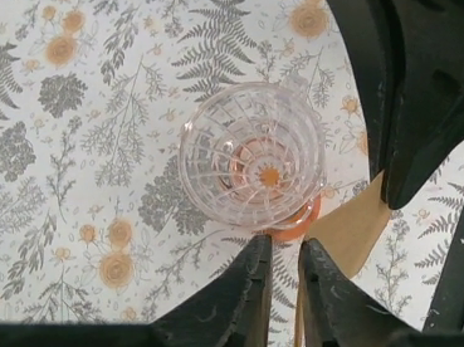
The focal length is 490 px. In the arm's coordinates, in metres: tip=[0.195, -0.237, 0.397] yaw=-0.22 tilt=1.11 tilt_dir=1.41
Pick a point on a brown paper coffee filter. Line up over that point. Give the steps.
Brown paper coffee filter: at (348, 233)
Where the gripper would land: (325, 287)
Error right in the image ≈ 0.020 m
Error up in the image ≈ 0.010 m
Image right, in the arm's axes = (cos(yaw), sin(yaw)) = (cos(-0.22), sin(-0.22)) = (0.976, -0.218)
Image up, in the arm's axes = (-sin(yaw), cos(yaw)) = (0.218, 0.976)
Move = error right × image right + error up × image up = 0.020 × (0.976, -0.218) + 0.010 × (0.218, 0.976) = (0.022, 0.005) m
Goal = tip + move = (0.195, -0.237) + (0.022, 0.005) = (0.217, -0.232) m
Distance to move = √(0.022² + 0.005²) = 0.023 m
Lined up already (within 0.02 m)? 0.023 ≥ 0.02, so no
